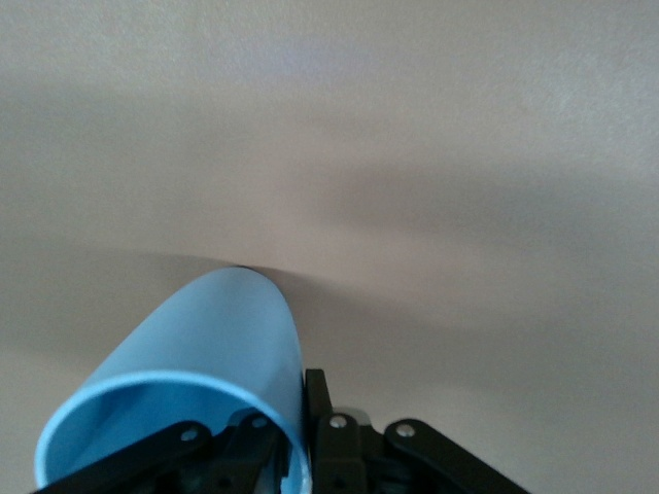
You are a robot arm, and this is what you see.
- If I'm looking through this camera, how far away is point 578,181? Measure in millimeters. No need to be exact.
- approx. 185 mm
- Is the distance from the camera to point 539,479 smaller than the distance from the camera to point 292,36?
- no
- Point 539,479 from point 261,63, distance? Measure in millimeters. No need to be exact.
- approx. 288 mm
- From this vantage point, how far off is point 631,180? Measure in millimeters. No need to be exact.
- approx. 184 mm
- Estimate the distance from the camera to point 535,40. Measure in millimeters. No need to be exact.
- approx. 165 mm
- Camera-to-point 261,63 range? Measure in millimeters. No need to be exact.
- approx. 172 mm
